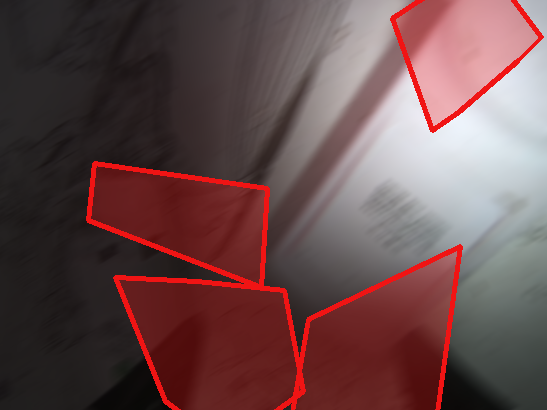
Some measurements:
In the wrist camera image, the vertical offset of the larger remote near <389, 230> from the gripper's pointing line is 5cm up.
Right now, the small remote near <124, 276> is 8cm from the gripper tips.
